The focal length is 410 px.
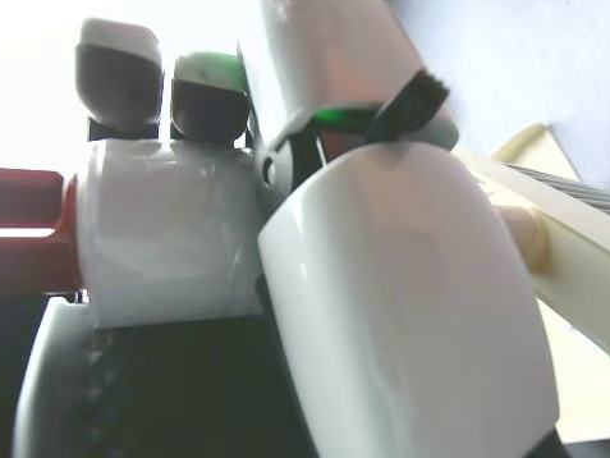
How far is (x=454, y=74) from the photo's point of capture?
0.296m

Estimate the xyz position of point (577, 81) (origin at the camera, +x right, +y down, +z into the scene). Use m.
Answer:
(0.143, -0.078, 0.207)

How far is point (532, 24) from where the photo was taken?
0.741ft

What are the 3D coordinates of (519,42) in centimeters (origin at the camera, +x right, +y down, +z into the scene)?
(12.6, -10.9, 23.7)

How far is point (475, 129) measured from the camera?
0.288m

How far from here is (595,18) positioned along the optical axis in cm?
19.1

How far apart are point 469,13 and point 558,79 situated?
0.084 metres

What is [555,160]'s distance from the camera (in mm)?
227

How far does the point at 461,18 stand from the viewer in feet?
0.911

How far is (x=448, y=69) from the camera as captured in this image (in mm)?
301

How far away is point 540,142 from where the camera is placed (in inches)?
9.27

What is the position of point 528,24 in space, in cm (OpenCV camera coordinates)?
(12.7, -11.6, 22.9)

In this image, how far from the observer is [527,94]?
23.9cm
